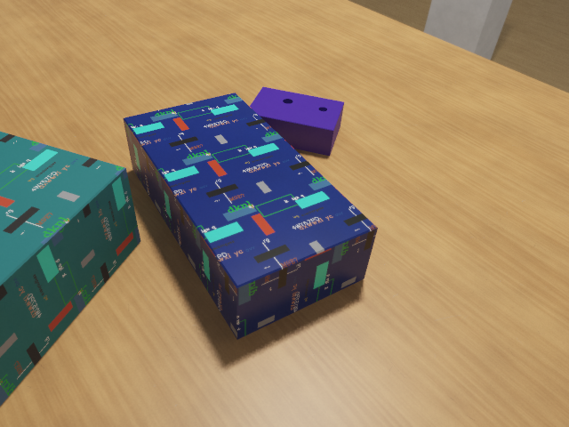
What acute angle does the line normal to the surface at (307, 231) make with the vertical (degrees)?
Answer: 0
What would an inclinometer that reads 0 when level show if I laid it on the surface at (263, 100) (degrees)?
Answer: 0
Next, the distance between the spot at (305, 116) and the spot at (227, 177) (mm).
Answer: 131
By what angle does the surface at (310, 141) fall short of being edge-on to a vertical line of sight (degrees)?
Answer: 0
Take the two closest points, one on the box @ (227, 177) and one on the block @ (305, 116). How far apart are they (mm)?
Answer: 9
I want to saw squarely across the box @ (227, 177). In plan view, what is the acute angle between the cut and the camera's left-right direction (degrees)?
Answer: 35
